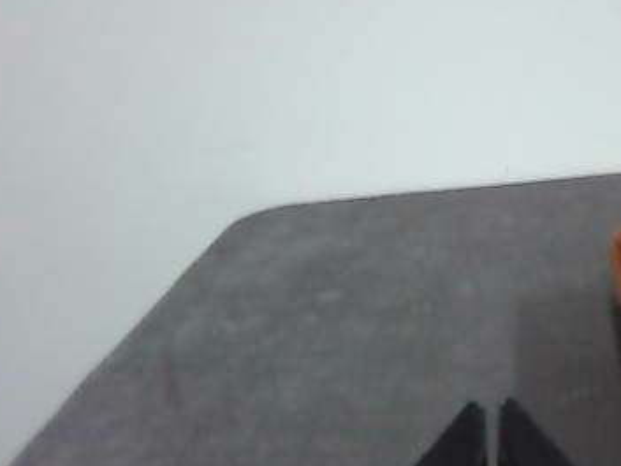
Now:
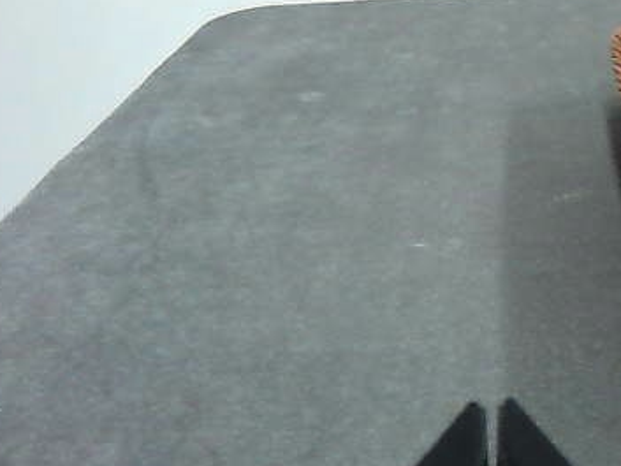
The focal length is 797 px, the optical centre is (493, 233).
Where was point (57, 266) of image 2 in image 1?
out of view
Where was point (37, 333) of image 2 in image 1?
out of view
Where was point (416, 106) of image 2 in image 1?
[429, 303]
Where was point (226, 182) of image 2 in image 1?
[248, 389]
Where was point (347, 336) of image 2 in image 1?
out of view
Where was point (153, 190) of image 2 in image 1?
[179, 401]
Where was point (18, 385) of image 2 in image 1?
out of view
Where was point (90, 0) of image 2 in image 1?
[123, 206]
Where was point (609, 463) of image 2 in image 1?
out of view
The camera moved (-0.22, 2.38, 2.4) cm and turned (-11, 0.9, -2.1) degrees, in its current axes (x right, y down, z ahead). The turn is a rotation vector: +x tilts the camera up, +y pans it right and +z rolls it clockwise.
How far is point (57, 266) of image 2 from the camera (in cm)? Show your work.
Same point in image 1: out of view, so can't triangulate
Depth by eye ≈ 37.6 cm
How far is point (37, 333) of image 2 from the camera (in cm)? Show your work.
Same point in image 1: out of view, so can't triangulate
Depth by eye ≈ 33.5 cm
